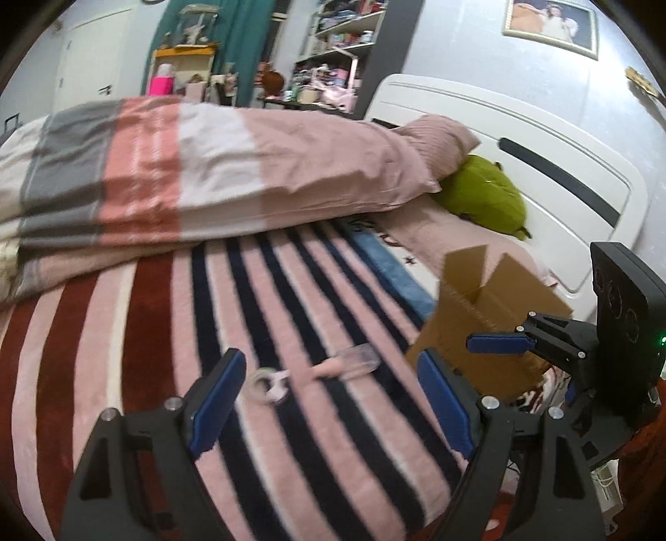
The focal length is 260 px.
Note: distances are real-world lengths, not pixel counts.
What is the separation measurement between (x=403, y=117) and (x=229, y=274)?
1213mm

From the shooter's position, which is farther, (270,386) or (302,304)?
(302,304)

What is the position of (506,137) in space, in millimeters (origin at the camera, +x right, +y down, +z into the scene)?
(654, -537, 672)

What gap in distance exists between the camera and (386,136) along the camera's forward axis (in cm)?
57.3

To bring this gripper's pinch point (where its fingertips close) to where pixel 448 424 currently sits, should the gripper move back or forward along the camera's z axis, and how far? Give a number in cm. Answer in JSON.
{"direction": "back", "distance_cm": 5.5}

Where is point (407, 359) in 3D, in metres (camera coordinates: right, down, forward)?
(0.112, 0.115, 0.355)

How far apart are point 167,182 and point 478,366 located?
0.557m

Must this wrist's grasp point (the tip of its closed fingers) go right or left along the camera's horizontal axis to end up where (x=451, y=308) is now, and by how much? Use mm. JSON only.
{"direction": "right", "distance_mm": 130}

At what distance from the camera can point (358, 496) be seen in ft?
0.631

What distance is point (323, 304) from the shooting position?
411mm

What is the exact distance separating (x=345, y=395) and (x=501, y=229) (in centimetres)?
69.1

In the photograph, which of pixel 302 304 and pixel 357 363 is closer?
pixel 357 363

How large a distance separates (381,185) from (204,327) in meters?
0.494

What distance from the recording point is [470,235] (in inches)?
24.13

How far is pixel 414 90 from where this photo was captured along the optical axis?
1.001 meters

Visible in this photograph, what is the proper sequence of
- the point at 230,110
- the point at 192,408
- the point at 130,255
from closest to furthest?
the point at 192,408, the point at 130,255, the point at 230,110

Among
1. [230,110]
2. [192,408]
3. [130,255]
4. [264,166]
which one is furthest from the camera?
[230,110]

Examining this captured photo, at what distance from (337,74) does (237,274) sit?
6.726 ft

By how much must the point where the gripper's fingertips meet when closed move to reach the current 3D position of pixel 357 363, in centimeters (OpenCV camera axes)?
(3.3, 7.0, 18.3)

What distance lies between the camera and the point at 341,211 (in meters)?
0.564

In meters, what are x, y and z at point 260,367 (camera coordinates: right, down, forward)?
(-0.087, 0.106, 0.293)

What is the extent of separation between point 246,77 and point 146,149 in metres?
2.423

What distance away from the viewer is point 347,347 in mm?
355

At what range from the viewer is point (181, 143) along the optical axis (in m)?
0.379

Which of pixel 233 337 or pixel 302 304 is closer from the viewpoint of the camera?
pixel 233 337

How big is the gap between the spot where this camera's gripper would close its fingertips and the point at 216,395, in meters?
0.066

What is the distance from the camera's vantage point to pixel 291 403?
266mm
